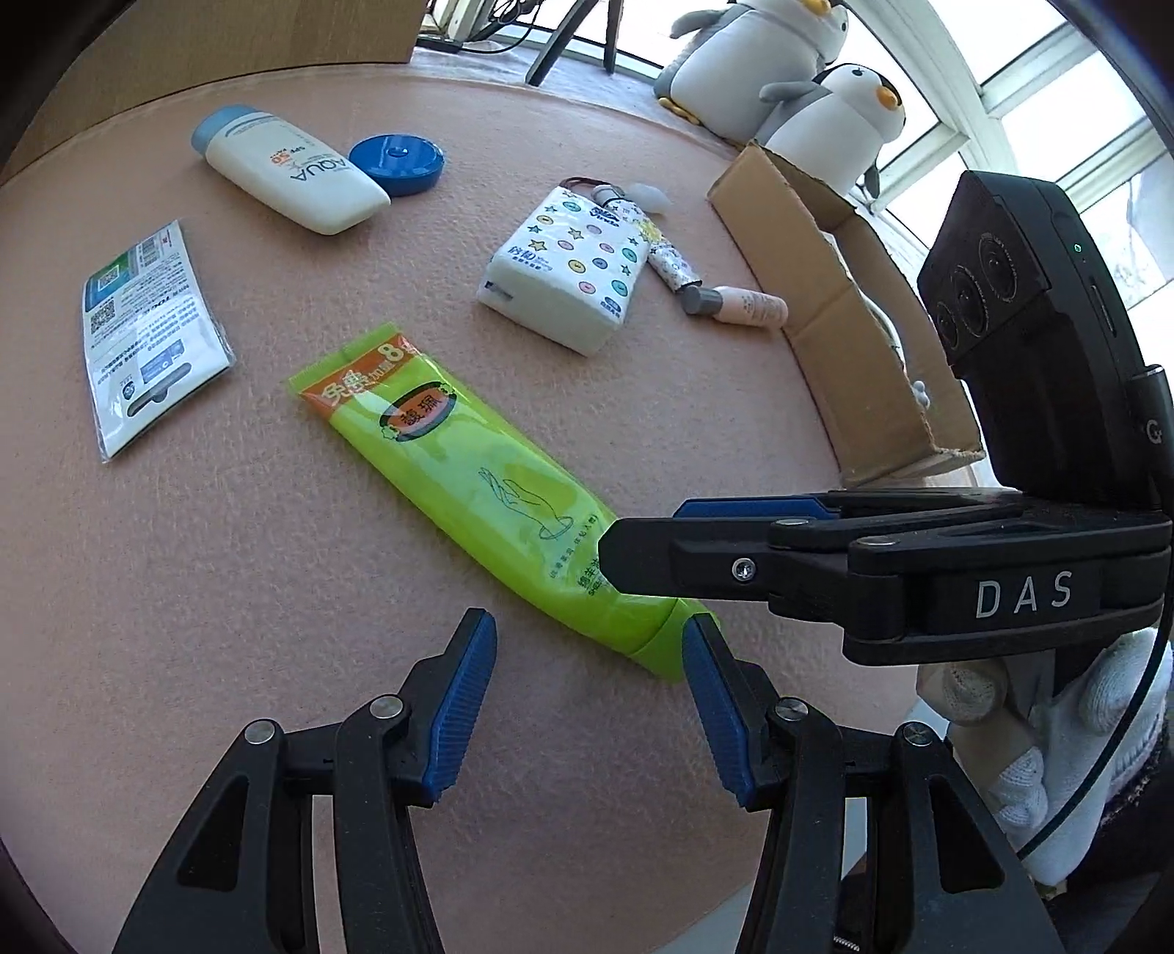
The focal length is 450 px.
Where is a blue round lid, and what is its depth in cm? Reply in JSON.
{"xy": [405, 164], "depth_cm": 15.6}
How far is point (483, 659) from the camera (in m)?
0.11
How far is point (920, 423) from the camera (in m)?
0.18
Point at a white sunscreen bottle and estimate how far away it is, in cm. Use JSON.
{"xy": [303, 190], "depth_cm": 11.8}
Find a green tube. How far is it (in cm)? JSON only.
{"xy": [519, 514], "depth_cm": 12.7}
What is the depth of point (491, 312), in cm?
16.4
